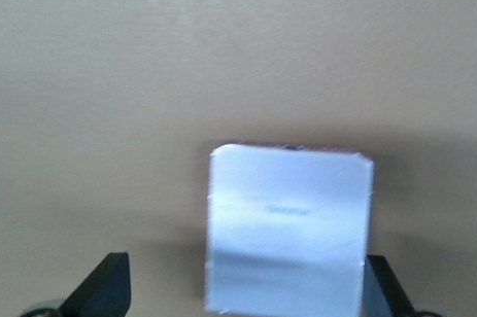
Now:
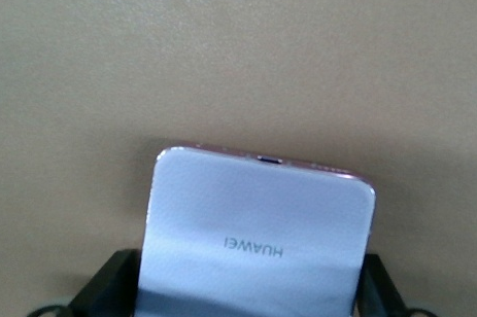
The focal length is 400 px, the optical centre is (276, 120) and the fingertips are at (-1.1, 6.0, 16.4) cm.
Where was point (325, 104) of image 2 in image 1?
[333, 102]
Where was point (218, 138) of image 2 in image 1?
[254, 135]
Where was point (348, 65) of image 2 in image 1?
[348, 70]
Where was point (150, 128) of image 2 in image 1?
[202, 133]
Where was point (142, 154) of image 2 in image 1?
[200, 153]
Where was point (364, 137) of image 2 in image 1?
[368, 124]
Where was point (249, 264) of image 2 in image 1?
[285, 223]
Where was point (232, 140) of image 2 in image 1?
[264, 135]
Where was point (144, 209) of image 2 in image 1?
[207, 191]
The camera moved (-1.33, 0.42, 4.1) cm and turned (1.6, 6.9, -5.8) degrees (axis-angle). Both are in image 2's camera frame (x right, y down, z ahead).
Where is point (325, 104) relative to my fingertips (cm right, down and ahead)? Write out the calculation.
Same point in image 1: (333, 102)
Lens distortion: small
Corrected for the turn = (333, 102) rotated by (-1.6, -6.9, 5.8) degrees = (285, 117)
Parallax in x = 285 - 325 = -40 px
Pixels from centre = 285 - 276 = 9 px
Depth = (focal length * move right - pixels from centre * move ahead) / parallax = (400 * (-1.33) - 9 * 4.1) / (-40) = (-532 - 36.9) / (-40) = -568.9 / (-40) = 14.2 cm
Right of the camera = (x - centre x) * depth / focal length = (325 - 276) * 14.2 / 400 = 1.7 cm
Down from the camera = (y - centre y) * depth / focal length = (104 - 120) * 14.2 / 400 = -0.6 cm
From the fingertips = (right, down, depth) - fingertips = (1.7, -0.6, 14.2) - (-1.1, 6.0, 16.4) = (2.8, -6.6, -2.2) cm
Between the fingers? no
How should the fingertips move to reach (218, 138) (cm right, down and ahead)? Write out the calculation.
Same point in image 1: (254, 135)
Lens distortion: small
Corrected for the turn = (254, 135) rotated by (-1.6, -6.9, 5.8) degrees = (203, 142)
Parallax in x = 203 - 218 = -15 px
Pixels from centre = 203 - 276 = -73 px
Depth = (focal length * move right - pixels from centre * move ahead) / parallax = (400 * (-1.33) - (-73) * 4.1) / (-15) = (-532 - (-299.3)) / (-15) = -232.7 / (-15) = 15.5 cm
Right of the camera = (x - centre x) * depth / focal length = (218 - 276) * 15.5 / 400 = -2.2 cm
Down from the camera = (y - centre y) * depth / focal length = (138 - 120) * 15.5 / 400 = 0.7 cm
From the fingertips = (right, down, depth) - fingertips = (-2.2, 0.7, 15.5) - (-1.1, 6.0, 16.4) = (-1.1, -5.3, -0.9) cm
Between the fingers? no
